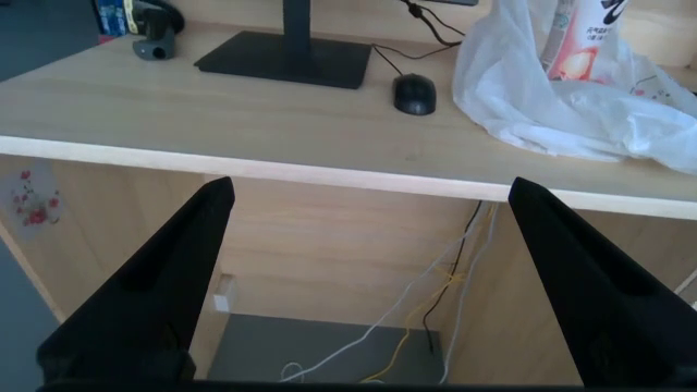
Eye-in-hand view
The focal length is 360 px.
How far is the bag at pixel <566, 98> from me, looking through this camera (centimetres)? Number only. 34.3
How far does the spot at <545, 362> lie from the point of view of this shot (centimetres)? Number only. 63.7
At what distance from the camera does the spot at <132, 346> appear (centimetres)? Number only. 6.9
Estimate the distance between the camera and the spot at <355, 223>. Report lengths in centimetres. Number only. 95.1
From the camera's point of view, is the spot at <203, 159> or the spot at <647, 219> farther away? spot at <647, 219>
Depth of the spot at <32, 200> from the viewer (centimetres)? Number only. 41.9
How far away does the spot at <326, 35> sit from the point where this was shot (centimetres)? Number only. 65.6
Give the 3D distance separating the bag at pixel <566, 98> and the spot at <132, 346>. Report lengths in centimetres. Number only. 39.7
